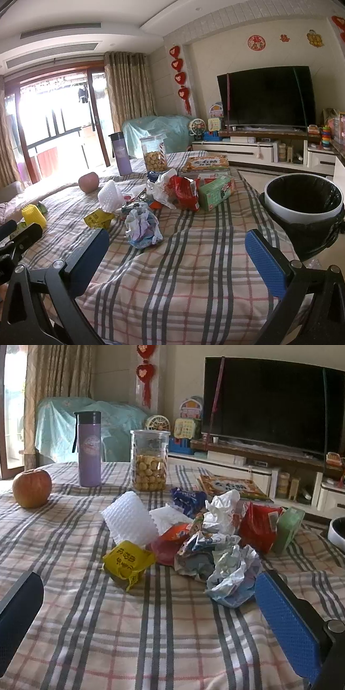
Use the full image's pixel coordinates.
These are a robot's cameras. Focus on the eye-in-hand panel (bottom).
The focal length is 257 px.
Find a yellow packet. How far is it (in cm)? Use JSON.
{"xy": [128, 560], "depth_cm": 29.0}
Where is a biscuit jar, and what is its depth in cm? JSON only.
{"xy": [149, 460], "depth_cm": 62.5}
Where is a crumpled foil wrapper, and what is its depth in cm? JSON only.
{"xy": [232, 574], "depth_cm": 25.3}
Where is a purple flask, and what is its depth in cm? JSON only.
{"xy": [89, 450], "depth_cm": 63.1}
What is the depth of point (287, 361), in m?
1.721
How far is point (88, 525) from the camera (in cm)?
42.6
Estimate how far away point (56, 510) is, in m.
0.499
